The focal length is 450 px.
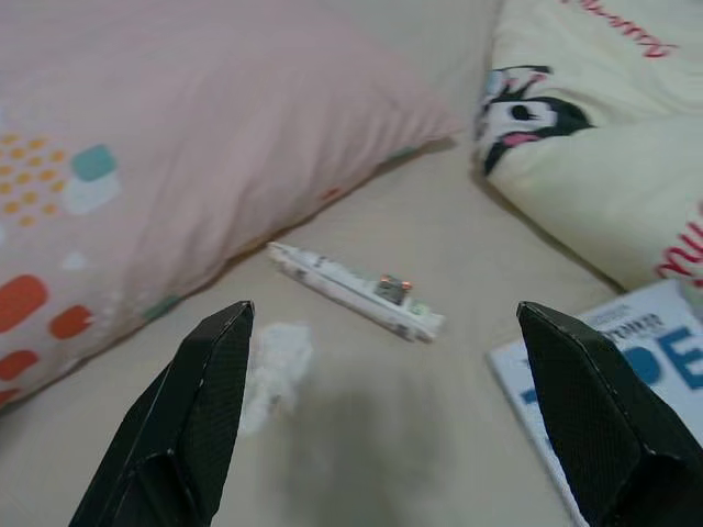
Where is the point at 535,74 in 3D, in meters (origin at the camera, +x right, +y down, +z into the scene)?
(0.175, -0.173, 0.418)

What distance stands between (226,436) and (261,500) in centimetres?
22.4

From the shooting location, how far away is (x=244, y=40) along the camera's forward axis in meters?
0.34

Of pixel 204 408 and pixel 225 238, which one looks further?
pixel 225 238

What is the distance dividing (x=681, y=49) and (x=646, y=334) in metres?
0.33

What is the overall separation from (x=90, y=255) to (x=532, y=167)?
12.88 inches

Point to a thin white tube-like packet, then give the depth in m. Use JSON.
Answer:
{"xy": [358, 290], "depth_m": 0.339}

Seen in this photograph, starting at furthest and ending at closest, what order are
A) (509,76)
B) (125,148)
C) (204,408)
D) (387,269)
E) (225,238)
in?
(509,76) → (387,269) → (225,238) → (125,148) → (204,408)

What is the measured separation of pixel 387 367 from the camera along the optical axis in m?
0.32

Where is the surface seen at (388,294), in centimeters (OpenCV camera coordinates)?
(2.9, 2.8, 33.9)

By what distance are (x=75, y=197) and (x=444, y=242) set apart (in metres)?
0.27

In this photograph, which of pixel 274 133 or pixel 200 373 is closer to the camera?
pixel 200 373

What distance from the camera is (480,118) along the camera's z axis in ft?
1.39

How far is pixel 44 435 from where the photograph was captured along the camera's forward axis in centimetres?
29.4

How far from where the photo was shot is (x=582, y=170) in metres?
0.34

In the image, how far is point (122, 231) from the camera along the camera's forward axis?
0.940 ft

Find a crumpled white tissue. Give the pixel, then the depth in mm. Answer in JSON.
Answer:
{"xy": [275, 367], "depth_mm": 313}

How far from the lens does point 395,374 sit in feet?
1.05

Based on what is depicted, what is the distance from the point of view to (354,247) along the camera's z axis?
14.71 inches
